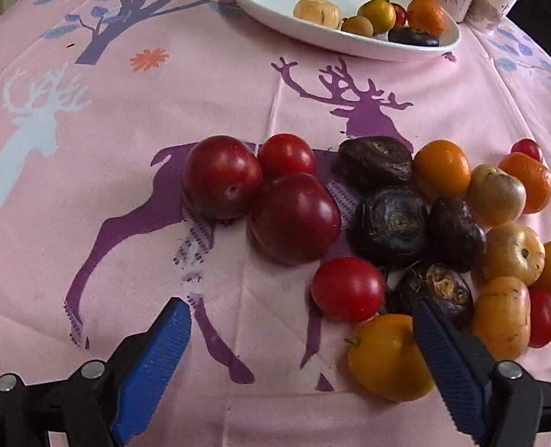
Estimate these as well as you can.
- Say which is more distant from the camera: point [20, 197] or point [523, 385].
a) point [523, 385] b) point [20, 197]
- b
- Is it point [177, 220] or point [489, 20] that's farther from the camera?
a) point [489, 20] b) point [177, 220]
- a
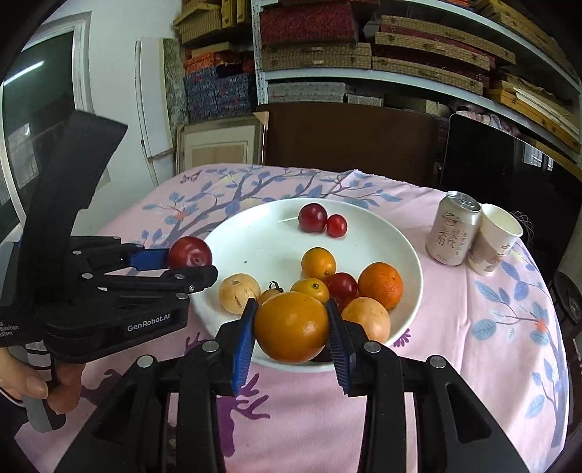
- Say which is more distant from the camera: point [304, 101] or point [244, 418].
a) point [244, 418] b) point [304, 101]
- b
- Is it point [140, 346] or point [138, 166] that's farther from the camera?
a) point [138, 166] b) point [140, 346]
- a
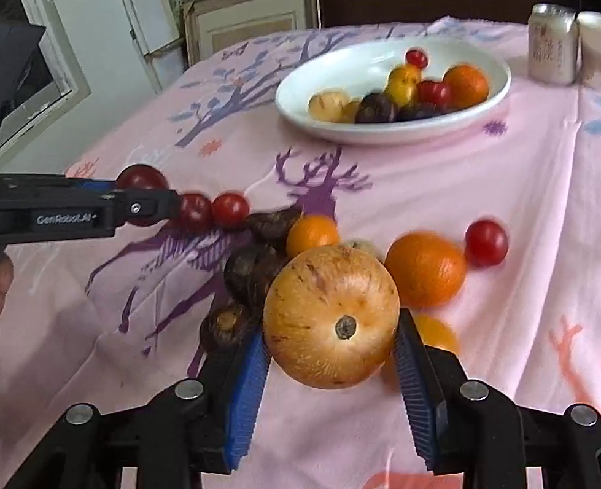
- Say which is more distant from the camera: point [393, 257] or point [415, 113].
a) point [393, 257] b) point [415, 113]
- b
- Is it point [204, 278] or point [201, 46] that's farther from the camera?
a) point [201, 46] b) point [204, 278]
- a
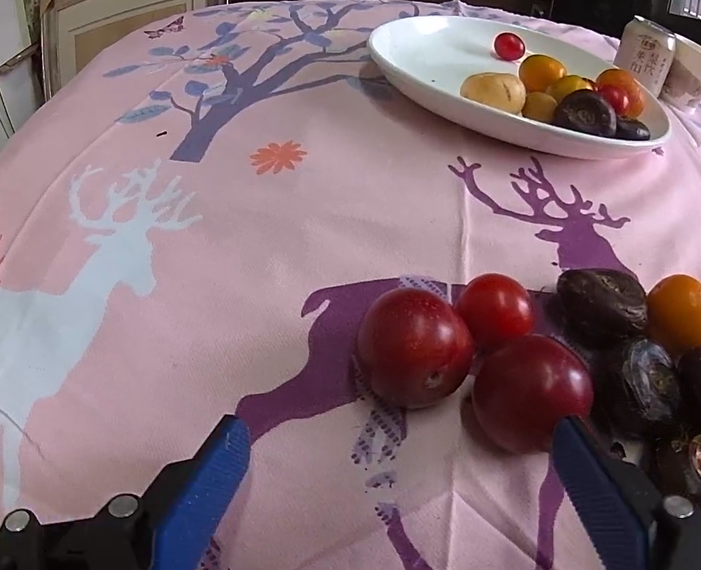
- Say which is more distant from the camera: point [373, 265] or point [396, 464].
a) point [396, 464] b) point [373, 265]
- b
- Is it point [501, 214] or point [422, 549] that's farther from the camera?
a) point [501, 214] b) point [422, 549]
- a
